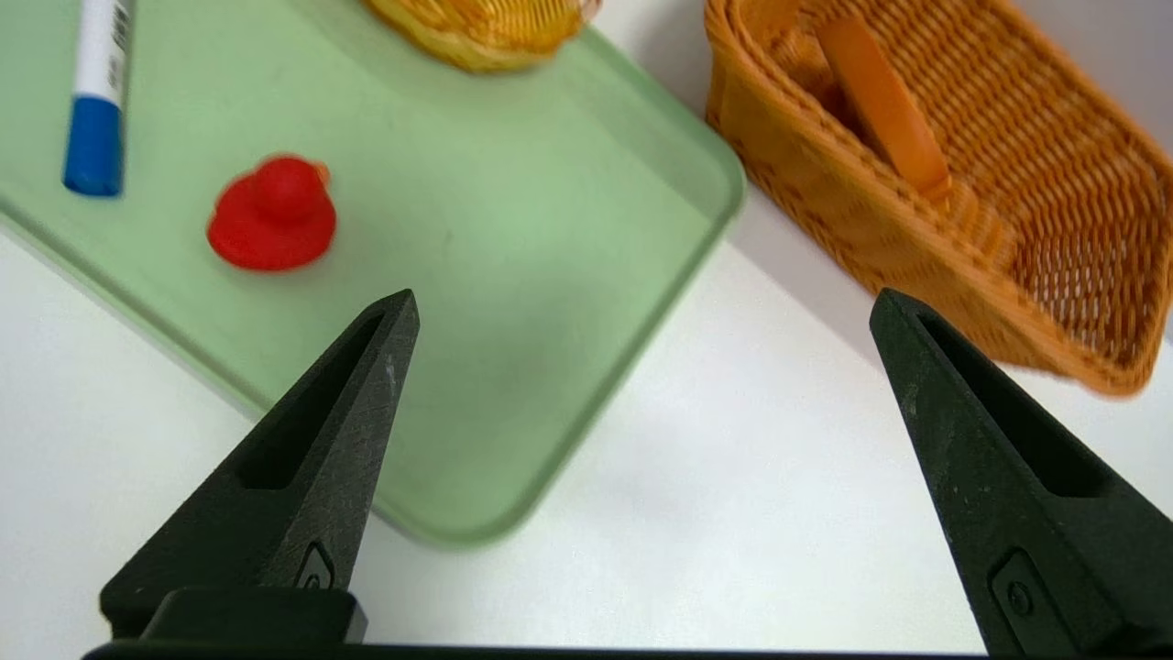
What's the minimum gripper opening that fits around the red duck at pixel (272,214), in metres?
Close to 0.048 metres.
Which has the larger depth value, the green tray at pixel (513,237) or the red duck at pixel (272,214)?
The green tray is further.
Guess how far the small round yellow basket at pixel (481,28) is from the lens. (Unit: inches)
The depth is 12.1 inches.
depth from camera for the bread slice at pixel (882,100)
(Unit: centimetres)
Estimated at 26.9 centimetres.
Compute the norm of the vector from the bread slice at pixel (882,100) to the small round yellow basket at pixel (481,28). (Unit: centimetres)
roughly 20.0 centimetres
